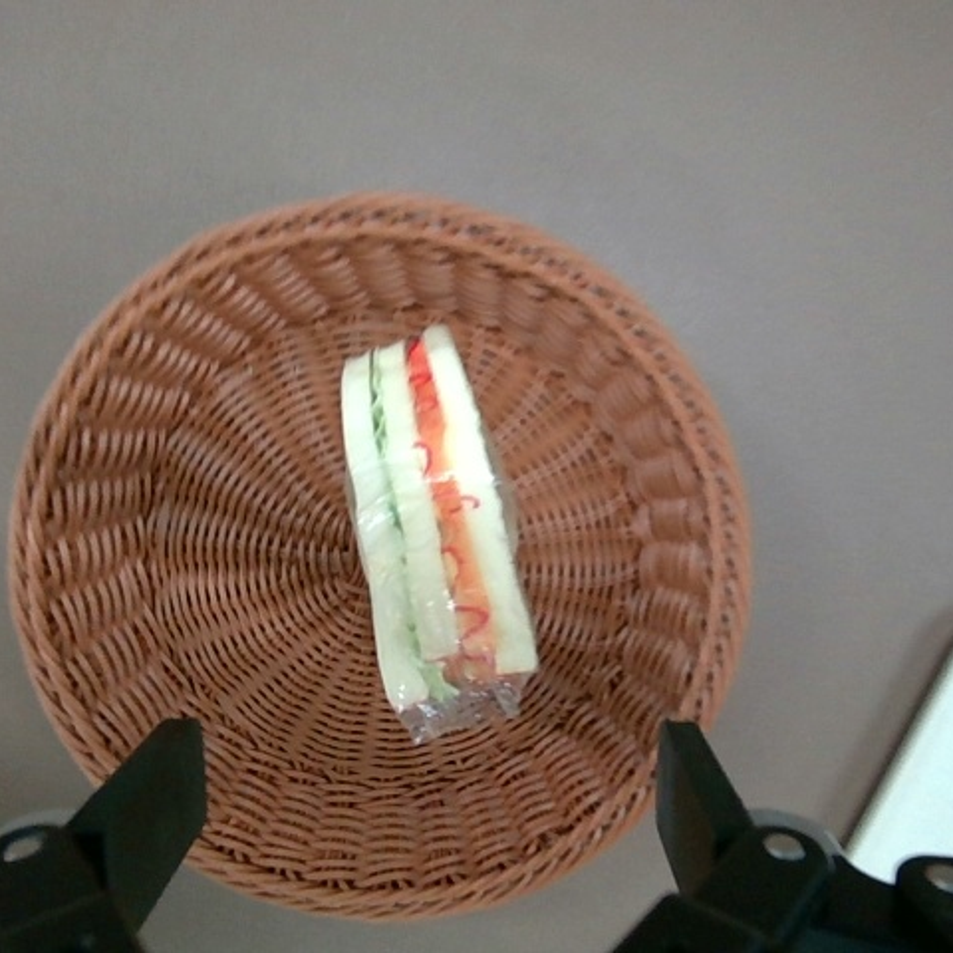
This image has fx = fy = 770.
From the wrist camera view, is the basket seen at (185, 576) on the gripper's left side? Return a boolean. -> True
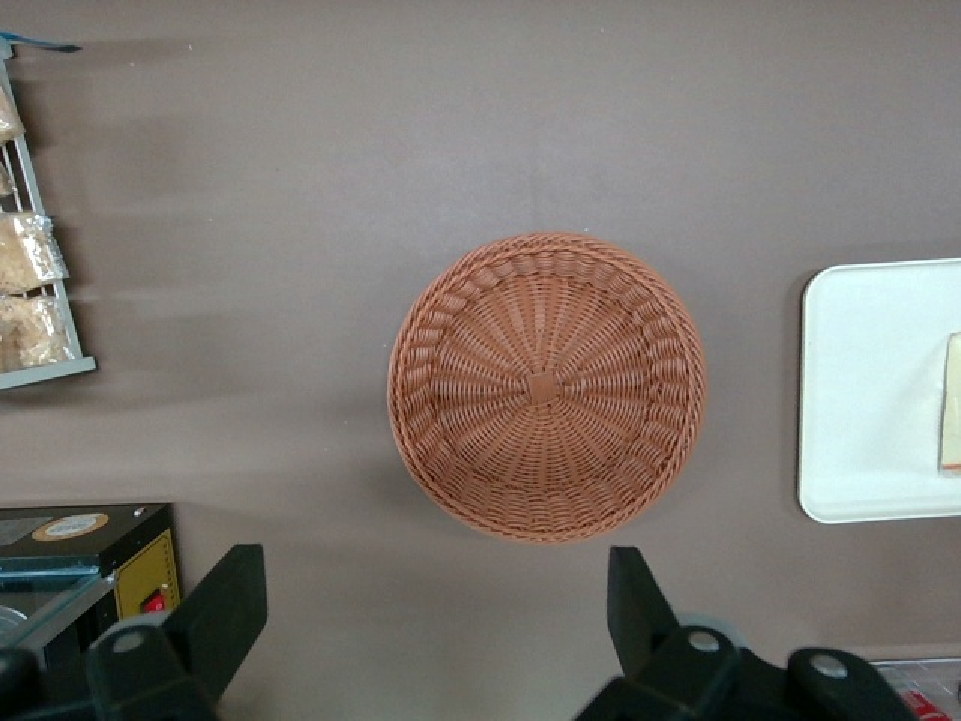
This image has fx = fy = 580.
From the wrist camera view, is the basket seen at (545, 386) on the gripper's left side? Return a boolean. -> False
